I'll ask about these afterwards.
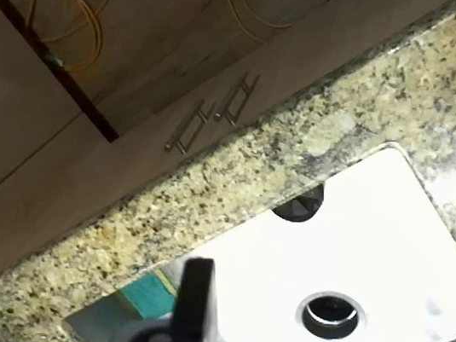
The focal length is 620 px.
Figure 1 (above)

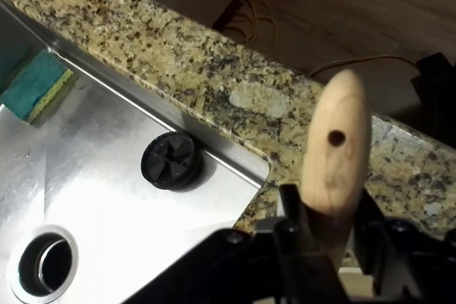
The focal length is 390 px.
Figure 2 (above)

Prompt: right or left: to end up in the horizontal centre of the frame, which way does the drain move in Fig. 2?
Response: right

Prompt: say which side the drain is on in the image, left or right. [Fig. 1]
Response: right

